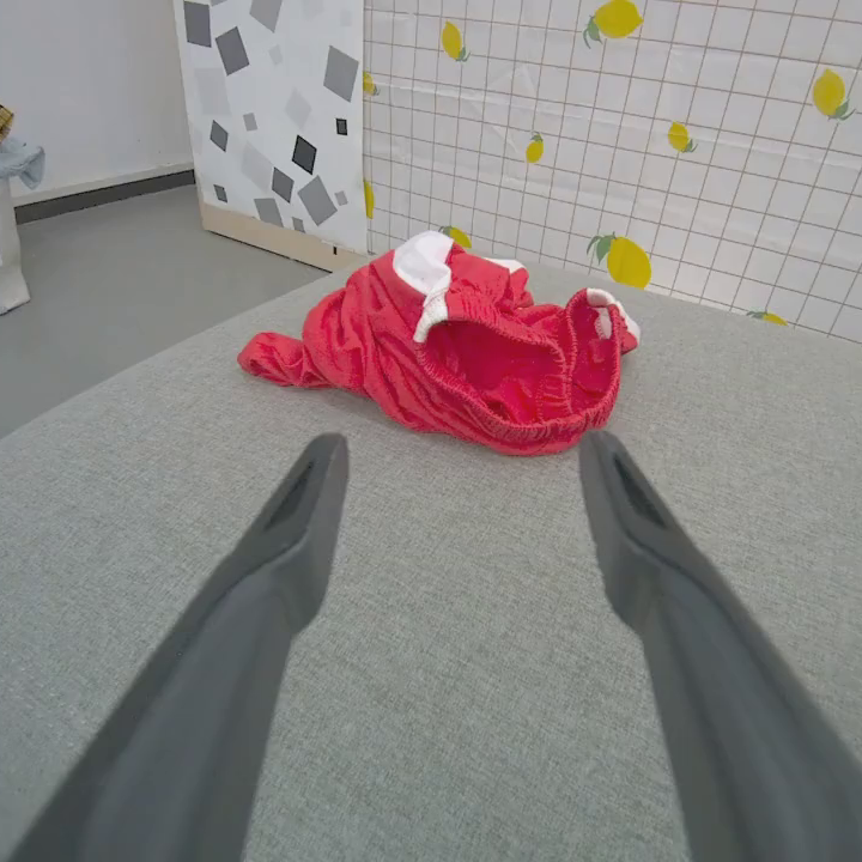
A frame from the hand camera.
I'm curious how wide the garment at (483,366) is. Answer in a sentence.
I'd estimate 91mm.

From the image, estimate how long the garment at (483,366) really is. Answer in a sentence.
I make the garment at (483,366) about 156mm.

